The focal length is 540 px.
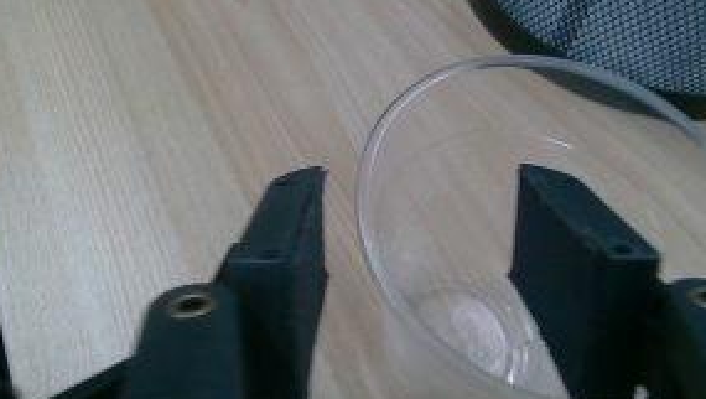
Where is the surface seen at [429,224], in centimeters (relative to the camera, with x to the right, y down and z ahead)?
(2.6, 0.8, 18.3)

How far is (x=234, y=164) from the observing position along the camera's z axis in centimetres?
20.5

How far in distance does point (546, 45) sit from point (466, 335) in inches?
5.36

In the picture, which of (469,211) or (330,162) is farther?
(330,162)

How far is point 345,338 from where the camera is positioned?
0.566 ft

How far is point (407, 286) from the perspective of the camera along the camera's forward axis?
0.180 meters

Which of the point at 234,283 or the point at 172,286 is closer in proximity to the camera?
the point at 234,283

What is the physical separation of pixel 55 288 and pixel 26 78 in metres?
0.099

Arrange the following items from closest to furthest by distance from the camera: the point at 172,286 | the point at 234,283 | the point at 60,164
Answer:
the point at 234,283 < the point at 172,286 < the point at 60,164

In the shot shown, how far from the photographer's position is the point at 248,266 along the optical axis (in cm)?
7.3

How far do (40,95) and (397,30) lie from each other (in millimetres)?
155

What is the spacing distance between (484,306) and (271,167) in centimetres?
9.2

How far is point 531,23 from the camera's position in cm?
23.3

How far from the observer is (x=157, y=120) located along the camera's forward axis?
8.45 inches

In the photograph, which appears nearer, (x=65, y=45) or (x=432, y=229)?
(x=432, y=229)

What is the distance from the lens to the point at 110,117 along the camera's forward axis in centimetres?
21.4

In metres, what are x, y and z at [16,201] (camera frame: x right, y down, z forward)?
(-0.117, 0.001, 0.192)

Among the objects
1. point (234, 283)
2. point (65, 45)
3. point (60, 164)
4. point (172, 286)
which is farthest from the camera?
point (65, 45)

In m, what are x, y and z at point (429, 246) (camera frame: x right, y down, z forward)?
(0.027, 0.016, 0.185)

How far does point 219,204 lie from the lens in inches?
7.71

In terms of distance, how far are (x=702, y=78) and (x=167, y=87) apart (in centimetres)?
22.2

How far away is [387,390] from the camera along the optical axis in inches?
6.50

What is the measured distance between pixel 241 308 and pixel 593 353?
1.97 inches
